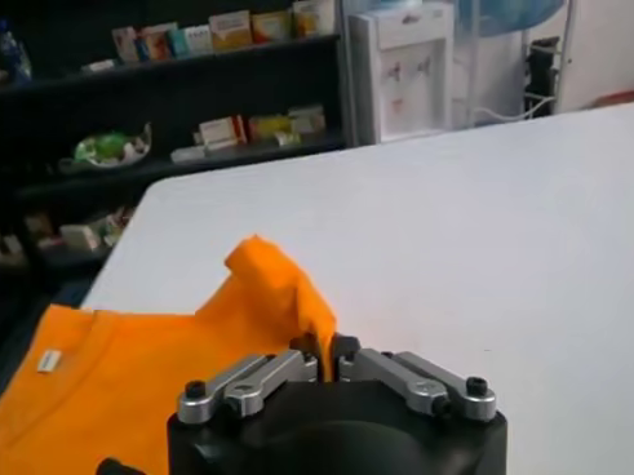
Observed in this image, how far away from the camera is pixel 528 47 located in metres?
1.84

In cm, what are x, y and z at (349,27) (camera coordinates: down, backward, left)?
(-78.3, -159.0, -11.9)

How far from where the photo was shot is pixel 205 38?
5.298ft

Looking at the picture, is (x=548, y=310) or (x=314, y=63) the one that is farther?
(x=314, y=63)

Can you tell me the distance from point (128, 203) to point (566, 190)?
1.98m

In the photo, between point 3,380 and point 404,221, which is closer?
point 404,221

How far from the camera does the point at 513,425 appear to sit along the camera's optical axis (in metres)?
0.25

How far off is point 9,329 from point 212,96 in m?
1.26

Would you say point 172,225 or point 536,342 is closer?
point 536,342

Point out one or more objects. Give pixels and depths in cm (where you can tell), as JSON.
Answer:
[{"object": "table", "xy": [505, 220], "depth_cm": 43.0}, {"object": "T-shirt", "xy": [143, 374]}]

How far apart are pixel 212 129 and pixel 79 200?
0.79 metres

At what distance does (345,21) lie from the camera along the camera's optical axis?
1610 millimetres

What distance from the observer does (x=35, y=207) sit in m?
1.98

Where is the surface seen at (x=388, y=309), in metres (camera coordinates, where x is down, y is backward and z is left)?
(0.057, -0.342, -0.057)

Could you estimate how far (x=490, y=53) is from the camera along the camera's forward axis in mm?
1881

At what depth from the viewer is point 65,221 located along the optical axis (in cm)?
203.2

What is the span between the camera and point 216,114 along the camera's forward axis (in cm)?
185.1

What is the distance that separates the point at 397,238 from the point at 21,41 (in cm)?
189.5
